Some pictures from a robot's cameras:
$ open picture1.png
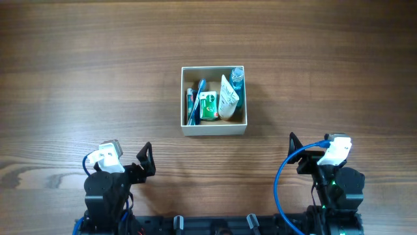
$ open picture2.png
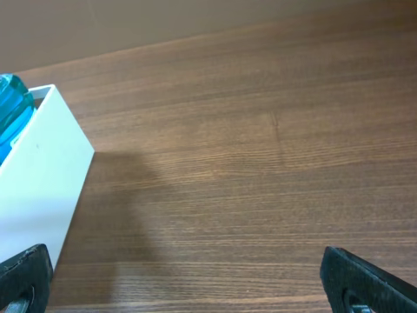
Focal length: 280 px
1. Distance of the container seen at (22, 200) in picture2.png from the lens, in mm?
About 221 mm
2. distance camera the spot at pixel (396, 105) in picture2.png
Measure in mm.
About 335 mm
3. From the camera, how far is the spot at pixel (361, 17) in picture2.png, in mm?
About 507 mm
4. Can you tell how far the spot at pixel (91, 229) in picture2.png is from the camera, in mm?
About 278 mm
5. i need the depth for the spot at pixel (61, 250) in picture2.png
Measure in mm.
About 266 mm
